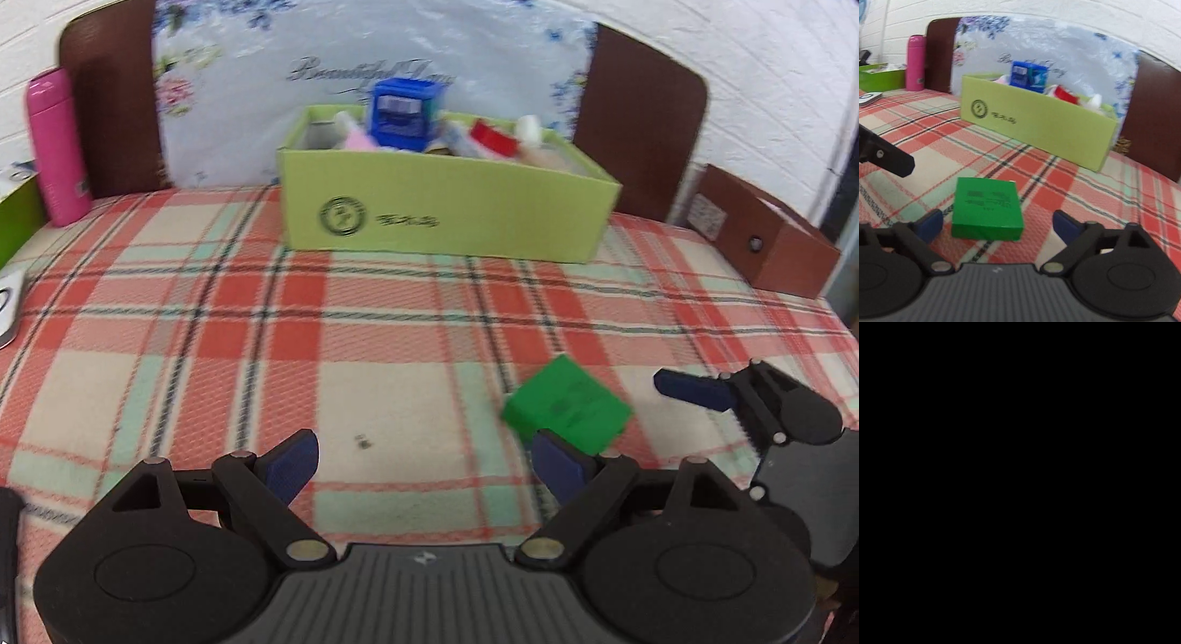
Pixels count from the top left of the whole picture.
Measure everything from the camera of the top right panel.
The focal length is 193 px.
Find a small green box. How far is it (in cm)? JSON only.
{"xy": [987, 208], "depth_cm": 14.7}
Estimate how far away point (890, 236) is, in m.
0.077
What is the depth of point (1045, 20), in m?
0.345
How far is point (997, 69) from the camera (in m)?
0.455
